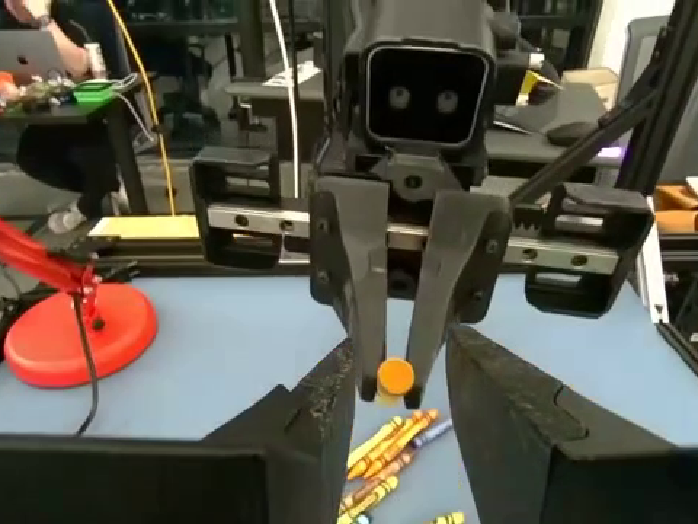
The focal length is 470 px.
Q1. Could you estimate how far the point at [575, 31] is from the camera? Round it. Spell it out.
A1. three hundred twenty-two centimetres

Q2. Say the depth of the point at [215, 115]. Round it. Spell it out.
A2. three hundred thirty-nine centimetres

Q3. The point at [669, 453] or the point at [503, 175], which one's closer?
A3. the point at [669, 453]

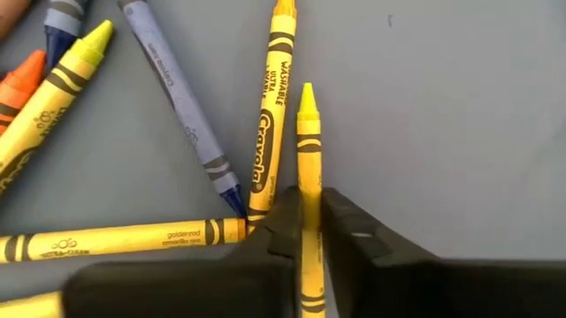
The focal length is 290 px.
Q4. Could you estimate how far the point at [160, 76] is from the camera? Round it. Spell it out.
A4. nine centimetres

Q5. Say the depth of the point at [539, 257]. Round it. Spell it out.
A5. thirteen centimetres

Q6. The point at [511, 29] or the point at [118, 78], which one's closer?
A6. the point at [118, 78]

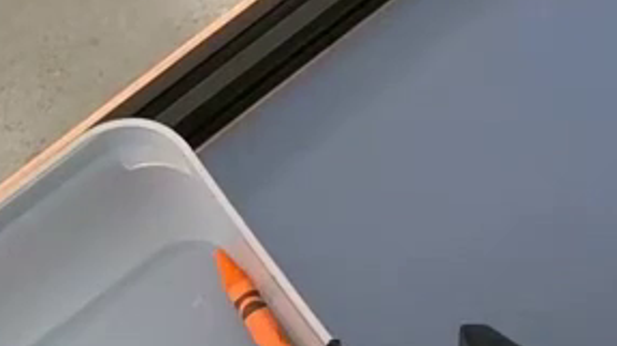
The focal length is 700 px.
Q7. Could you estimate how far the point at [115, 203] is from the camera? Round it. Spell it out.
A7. nineteen centimetres

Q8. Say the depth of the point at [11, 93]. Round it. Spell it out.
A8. one hundred thirty-two centimetres

